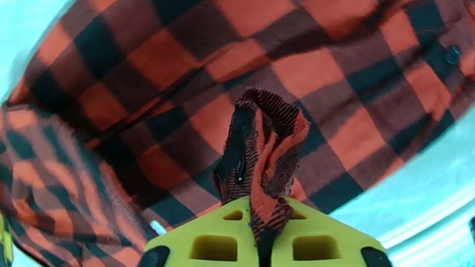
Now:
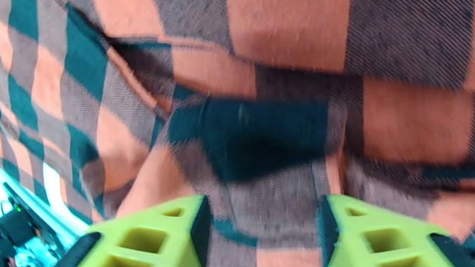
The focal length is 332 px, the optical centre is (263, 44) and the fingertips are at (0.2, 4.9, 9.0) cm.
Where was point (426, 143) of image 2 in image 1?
[354, 12]
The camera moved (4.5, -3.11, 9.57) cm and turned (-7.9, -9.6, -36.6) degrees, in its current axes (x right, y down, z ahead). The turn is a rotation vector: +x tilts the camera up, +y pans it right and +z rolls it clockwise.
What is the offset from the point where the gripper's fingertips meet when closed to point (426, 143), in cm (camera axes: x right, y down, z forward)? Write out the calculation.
Same point in image 1: (354, 12)
Lens distortion: too large to triangulate
Estimated depth ~ 9.8 cm
Right of the camera ~ 5.5 cm
Down from the camera ~ 3.4 cm
Offset = (right, down, depth) - fingertips = (5.5, 3.4, 9.8) - (0.2, 4.9, 9.0) = (5.3, -1.5, 0.8) cm
Between the fingers? no
